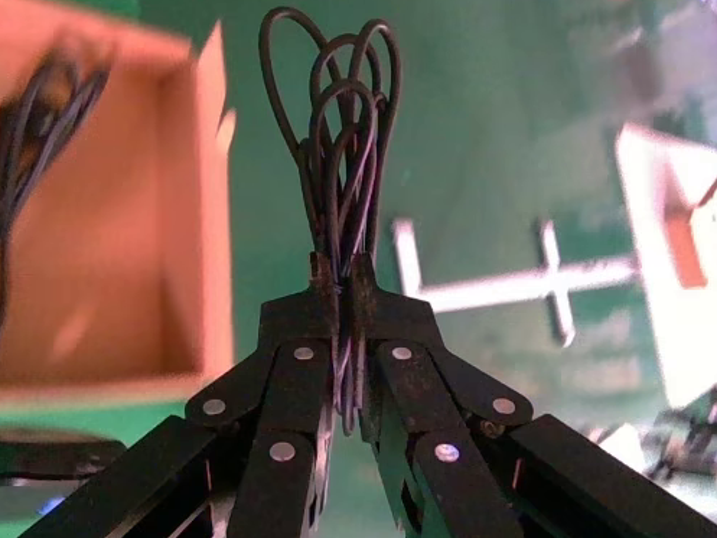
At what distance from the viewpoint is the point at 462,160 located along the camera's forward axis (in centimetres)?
80.8

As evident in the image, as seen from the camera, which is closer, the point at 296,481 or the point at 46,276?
the point at 296,481

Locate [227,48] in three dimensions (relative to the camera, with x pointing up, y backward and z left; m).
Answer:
(0.197, -0.549, 0.117)

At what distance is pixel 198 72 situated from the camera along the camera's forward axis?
1.523 ft

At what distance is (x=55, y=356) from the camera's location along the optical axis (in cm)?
38.7

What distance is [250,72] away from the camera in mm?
563

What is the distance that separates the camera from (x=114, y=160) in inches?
17.43

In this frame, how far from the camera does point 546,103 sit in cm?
103.2

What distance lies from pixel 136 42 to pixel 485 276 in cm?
50.5

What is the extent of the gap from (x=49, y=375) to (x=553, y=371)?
0.678 m

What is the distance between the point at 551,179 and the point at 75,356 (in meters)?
0.784

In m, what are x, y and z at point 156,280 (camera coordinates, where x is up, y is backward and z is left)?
(-0.008, -0.451, 0.149)

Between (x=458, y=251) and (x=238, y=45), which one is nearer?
(x=238, y=45)

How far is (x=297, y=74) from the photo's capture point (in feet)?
2.016

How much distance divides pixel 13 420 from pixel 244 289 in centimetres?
20.3

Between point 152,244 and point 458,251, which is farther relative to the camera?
point 458,251

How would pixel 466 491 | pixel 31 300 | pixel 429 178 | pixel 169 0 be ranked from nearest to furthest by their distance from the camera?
pixel 466 491, pixel 31 300, pixel 169 0, pixel 429 178

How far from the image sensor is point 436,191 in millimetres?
750

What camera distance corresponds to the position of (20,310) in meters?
0.376

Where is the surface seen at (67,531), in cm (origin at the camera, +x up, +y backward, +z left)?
(-3.3, -7.6, 3.7)

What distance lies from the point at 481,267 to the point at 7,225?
0.559 metres

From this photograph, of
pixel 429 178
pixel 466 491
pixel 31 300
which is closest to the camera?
pixel 466 491

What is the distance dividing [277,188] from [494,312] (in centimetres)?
35.6
